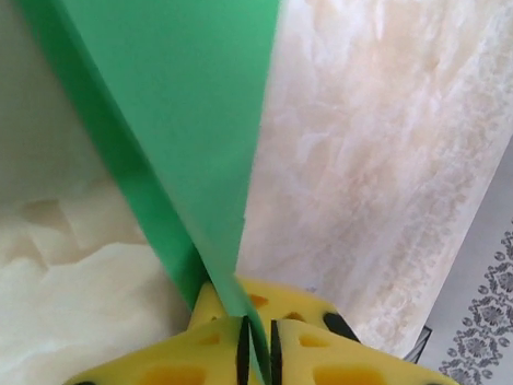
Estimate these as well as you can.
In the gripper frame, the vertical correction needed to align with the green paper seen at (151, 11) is 0.063 meters up.
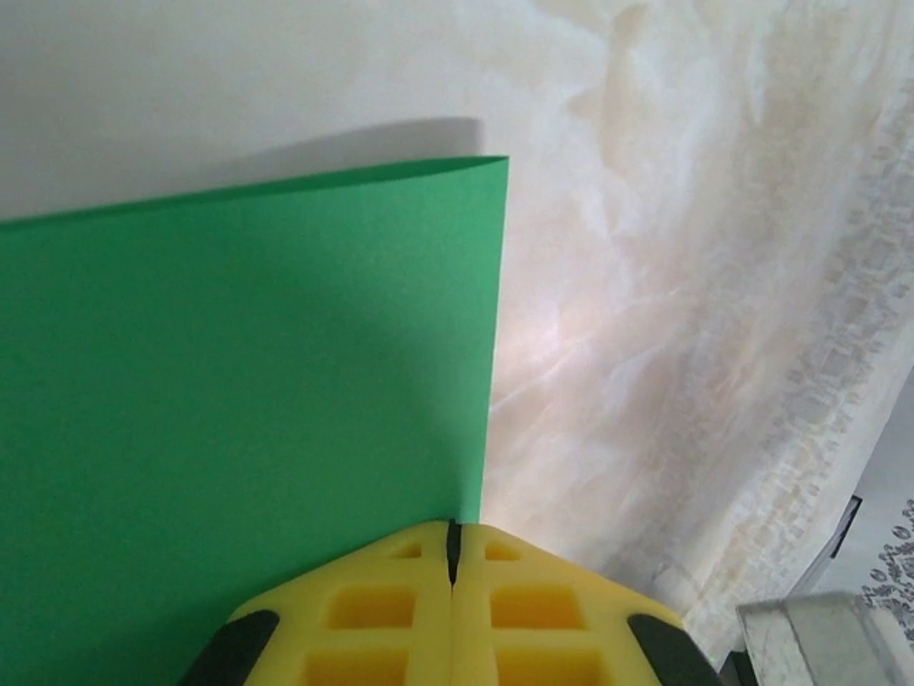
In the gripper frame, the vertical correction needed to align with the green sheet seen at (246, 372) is 0.045 meters up.
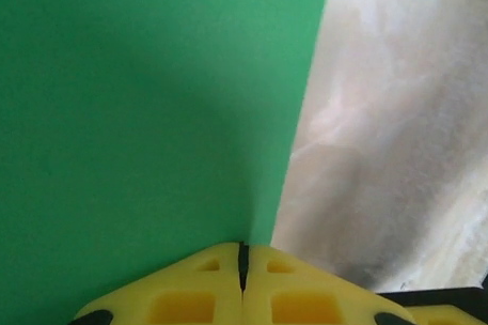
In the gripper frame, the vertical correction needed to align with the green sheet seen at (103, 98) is 0.049 meters up.
